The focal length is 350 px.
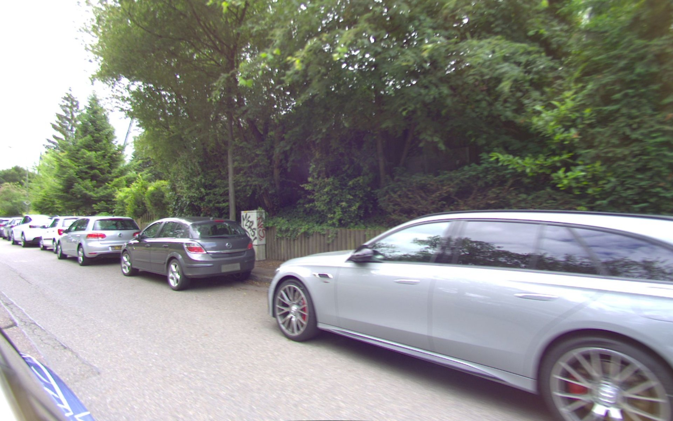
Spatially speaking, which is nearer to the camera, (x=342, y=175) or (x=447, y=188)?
(x=447, y=188)

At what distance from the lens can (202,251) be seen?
22.6 ft

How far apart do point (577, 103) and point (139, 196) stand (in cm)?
1763

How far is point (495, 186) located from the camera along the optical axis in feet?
22.7

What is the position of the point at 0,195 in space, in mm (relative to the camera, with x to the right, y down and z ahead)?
(-51354, -2022, 54251)

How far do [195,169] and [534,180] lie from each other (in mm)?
10498

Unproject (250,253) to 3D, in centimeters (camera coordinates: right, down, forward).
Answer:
(-174, 93, 753)

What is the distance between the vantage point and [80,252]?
10.5 meters

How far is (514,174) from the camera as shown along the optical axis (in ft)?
19.1

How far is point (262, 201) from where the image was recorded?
42.0 ft

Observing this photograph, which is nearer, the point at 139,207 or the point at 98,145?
the point at 139,207

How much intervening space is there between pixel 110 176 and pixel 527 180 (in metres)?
25.9

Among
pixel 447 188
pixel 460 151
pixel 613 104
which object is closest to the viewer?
pixel 613 104

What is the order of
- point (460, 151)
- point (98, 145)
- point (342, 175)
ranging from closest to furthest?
point (342, 175)
point (460, 151)
point (98, 145)

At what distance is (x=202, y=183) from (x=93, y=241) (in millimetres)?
3622

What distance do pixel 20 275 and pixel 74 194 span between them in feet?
57.7

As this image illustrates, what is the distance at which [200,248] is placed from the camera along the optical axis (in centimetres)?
686

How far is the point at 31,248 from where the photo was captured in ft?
55.3

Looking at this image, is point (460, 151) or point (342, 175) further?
point (460, 151)

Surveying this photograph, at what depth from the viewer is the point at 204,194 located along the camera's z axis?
12.2 meters

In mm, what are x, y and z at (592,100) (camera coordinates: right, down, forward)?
(3863, -1555, 5162)

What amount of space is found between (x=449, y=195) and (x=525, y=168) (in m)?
1.53

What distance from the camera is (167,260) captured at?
23.4ft
